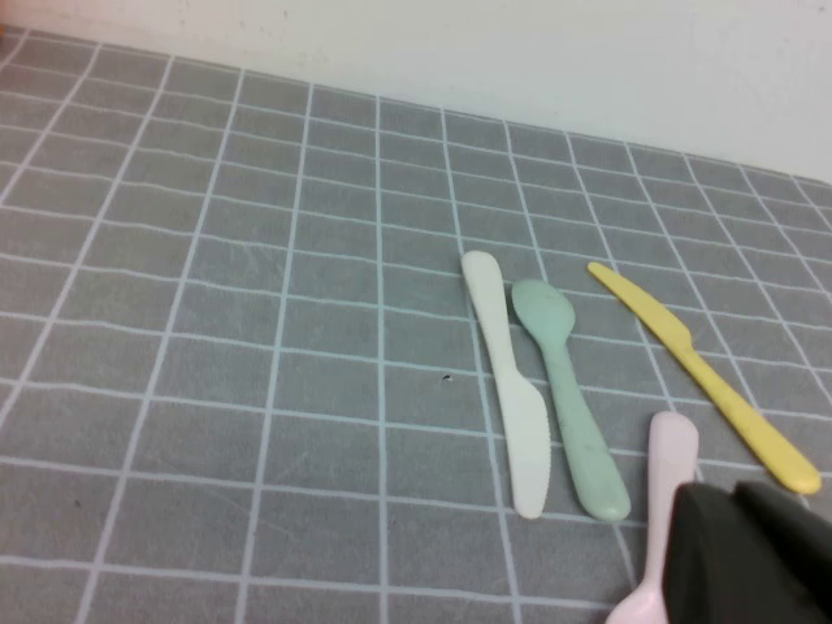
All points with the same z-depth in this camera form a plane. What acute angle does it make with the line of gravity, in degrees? 39 deg.
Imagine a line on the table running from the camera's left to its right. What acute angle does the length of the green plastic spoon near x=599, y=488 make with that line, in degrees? 82 deg.
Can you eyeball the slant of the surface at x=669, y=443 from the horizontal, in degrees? 7 deg.
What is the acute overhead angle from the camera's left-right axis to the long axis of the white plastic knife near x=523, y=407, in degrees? 84 deg.
